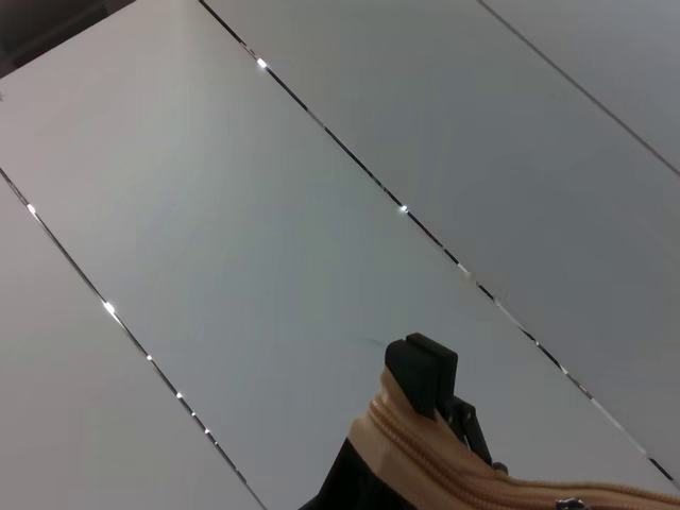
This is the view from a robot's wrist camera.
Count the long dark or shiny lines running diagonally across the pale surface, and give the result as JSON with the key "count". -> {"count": 3}
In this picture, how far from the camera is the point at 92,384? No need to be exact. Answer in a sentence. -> Measured from the camera, the point at 92,384 is 84 centimeters away.
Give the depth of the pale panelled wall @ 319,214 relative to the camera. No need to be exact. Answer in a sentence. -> The range from the camera to the pale panelled wall @ 319,214 is 93 centimeters.
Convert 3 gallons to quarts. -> 12 quarts
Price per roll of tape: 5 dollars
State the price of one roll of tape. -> 5 dollars
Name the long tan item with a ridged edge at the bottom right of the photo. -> A tan strip with a zip
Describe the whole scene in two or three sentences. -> A smooth, pale grey panelled surface fills most of the view, crossed by diagonal seams, some with bright glints. At the bottom, black parts and a tan item with a ridged edge stick up into view. The top left corner is dark.
